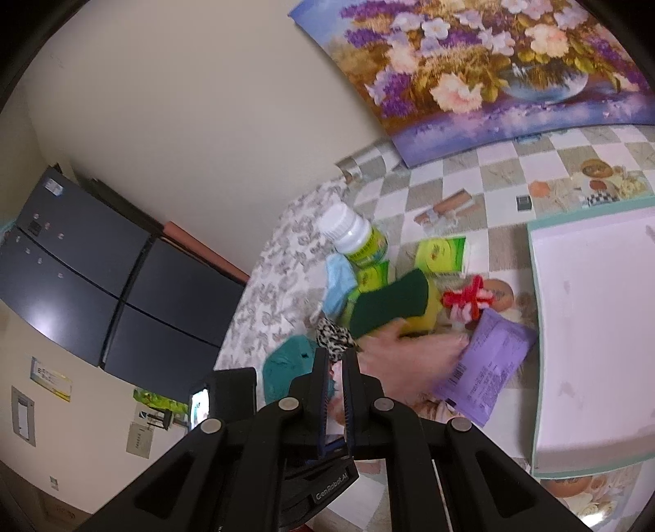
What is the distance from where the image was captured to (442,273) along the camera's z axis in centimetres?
25.9

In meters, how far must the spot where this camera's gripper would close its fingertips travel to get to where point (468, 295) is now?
0.165

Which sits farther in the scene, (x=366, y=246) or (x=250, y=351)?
(x=250, y=351)

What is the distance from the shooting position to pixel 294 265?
556 mm

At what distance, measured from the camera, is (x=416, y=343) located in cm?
19.9

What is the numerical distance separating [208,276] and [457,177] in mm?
1461

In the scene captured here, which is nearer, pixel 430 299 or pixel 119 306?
pixel 430 299

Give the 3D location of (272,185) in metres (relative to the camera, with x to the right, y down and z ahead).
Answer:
(-0.199, -0.343, 0.776)

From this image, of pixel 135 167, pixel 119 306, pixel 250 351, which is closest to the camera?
pixel 250 351

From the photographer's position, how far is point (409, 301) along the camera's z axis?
0.801ft

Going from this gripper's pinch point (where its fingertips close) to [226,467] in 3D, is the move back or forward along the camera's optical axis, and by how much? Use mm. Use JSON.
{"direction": "back", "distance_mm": 73}

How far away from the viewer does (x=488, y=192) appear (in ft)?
0.905

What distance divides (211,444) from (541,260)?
291 millimetres

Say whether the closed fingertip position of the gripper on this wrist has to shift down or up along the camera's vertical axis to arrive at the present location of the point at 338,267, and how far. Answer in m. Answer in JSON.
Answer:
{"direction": "up", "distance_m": 0.063}

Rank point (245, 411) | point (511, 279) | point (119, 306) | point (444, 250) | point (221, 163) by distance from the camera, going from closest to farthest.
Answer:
point (245, 411), point (511, 279), point (444, 250), point (221, 163), point (119, 306)

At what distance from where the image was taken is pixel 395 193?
1.379 ft

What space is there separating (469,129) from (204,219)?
1193 millimetres

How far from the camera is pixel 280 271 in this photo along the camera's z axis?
0.589 m

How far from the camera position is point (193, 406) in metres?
0.140

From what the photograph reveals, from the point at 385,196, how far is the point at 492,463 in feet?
1.482

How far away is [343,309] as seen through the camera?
35.5 cm

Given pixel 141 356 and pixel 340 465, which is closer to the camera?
pixel 340 465

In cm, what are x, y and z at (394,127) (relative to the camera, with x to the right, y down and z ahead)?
(11.0, -28.3, 36.9)

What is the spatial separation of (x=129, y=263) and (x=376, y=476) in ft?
4.871

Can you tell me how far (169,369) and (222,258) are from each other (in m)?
0.781

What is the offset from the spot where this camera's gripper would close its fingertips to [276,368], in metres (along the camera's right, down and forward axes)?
(-0.063, 0.054, 0.141)

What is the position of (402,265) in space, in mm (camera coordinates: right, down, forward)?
(97, -31, 335)
